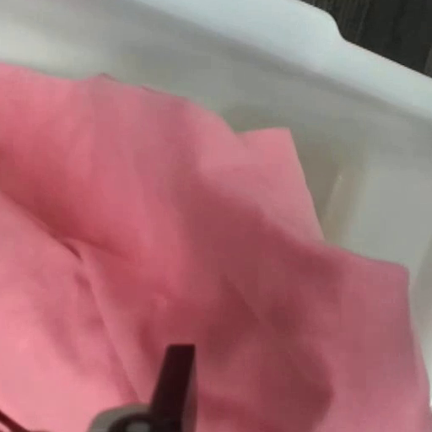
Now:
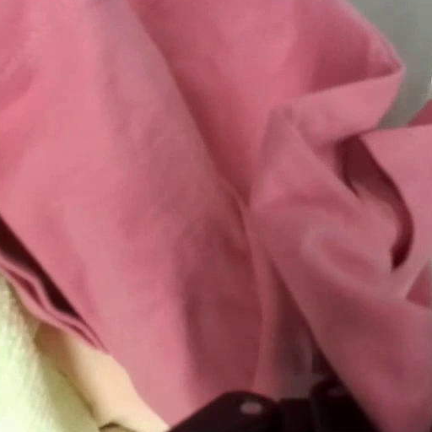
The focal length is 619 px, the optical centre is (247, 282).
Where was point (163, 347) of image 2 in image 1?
out of view
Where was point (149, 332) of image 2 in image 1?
out of view
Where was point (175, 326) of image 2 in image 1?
out of view
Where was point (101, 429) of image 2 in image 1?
out of view
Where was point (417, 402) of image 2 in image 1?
on the gripper
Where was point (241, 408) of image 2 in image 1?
on the gripper
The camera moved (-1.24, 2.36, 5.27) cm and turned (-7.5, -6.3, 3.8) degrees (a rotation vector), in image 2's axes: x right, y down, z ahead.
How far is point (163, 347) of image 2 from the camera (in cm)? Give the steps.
In image 1: out of view, so can't triangulate
Depth ~ 16.6 cm
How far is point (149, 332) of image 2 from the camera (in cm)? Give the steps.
In image 1: out of view, so can't triangulate
Depth ~ 16.7 cm
